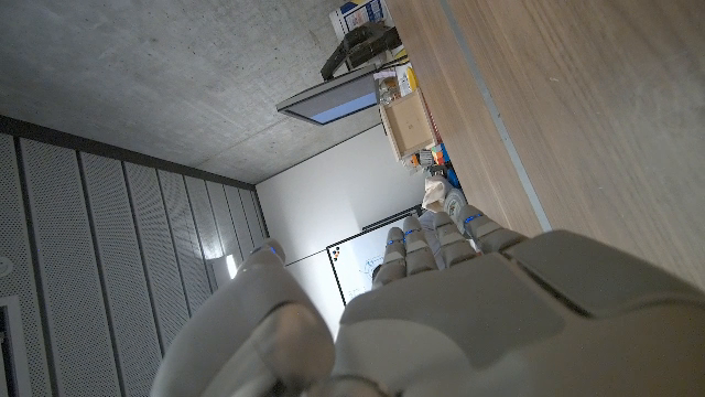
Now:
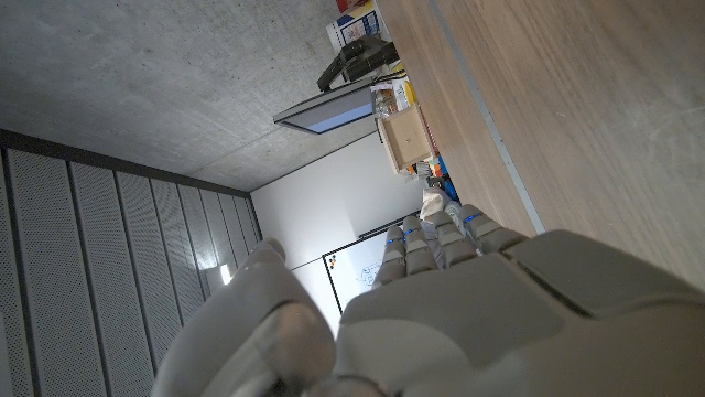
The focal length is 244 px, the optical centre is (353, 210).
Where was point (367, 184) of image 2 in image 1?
[371, 177]
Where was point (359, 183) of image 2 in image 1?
[363, 176]
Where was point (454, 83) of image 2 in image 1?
[453, 61]
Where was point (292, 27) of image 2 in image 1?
[296, 15]
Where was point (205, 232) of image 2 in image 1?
[211, 223]
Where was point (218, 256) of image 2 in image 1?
[224, 246]
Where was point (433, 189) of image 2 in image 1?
[435, 177]
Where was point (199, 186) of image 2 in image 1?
[206, 178]
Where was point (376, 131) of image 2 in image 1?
[380, 123]
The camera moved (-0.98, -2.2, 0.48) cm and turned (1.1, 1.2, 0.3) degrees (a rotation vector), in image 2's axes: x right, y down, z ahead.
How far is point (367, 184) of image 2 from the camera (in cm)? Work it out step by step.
Same point in image 1: (371, 177)
Lens distortion: small
With the camera's turn undone = (371, 177) rotated by (-1.1, -1.2, -0.3) degrees = (366, 182)
Parallax in y = 182 − 184 = -2 px, too small to triangulate
Depth by eye ≈ 246.4 cm
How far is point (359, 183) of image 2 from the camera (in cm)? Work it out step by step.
Same point in image 1: (363, 176)
Lens distortion: small
With the camera's turn undone = (363, 176) rotated by (-1.1, -1.2, -0.3) degrees = (358, 181)
Parallax in y = 181 − 183 = -2 px, too small to triangulate
Depth by eye ≈ 247.9 cm
